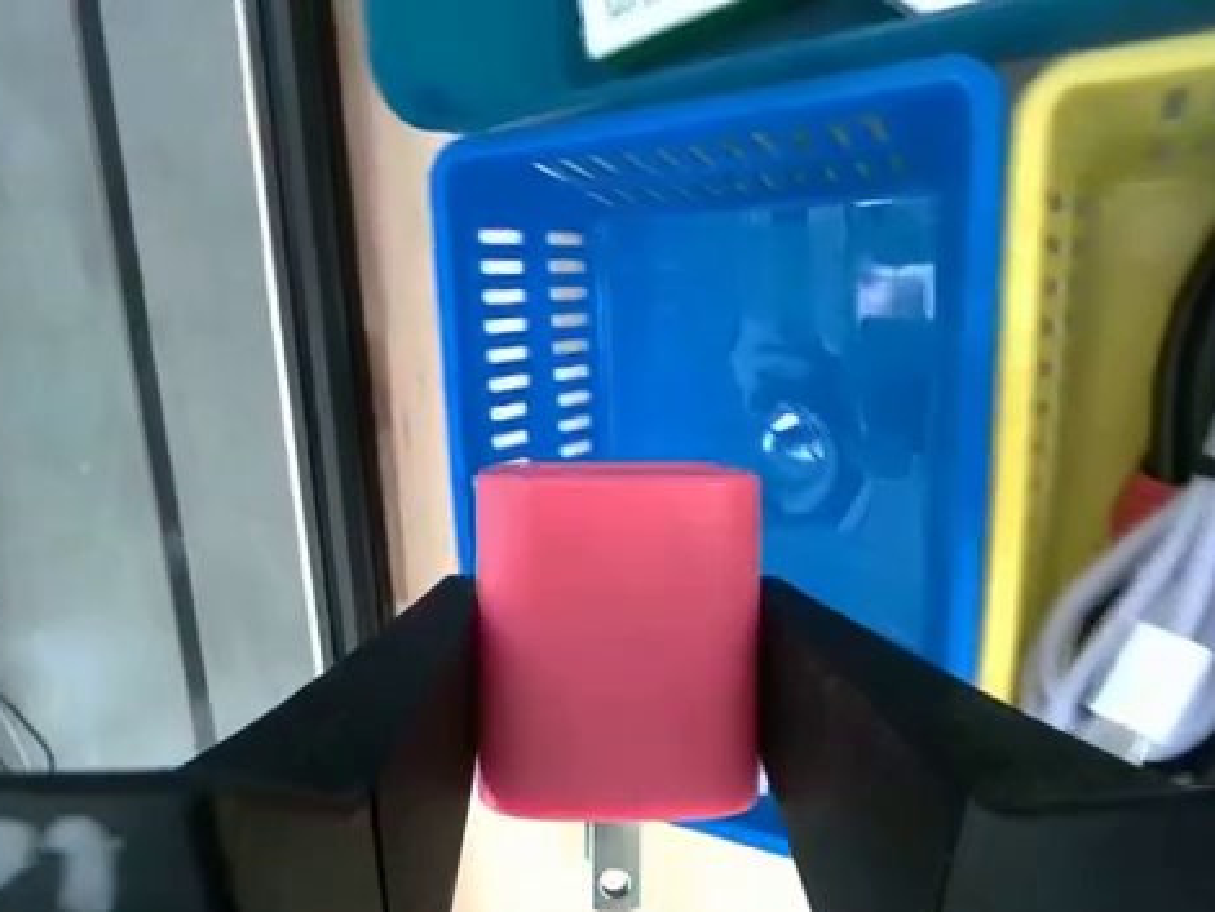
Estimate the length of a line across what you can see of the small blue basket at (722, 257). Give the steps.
True size ≈ 11.3 cm
Edges: (443, 345), (991, 369)
Size in the image = √((991 − 443)² + (369 − 345)²) = 549 px
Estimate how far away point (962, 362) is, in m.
0.142
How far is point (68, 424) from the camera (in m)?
1.966
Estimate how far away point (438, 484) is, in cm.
27.9
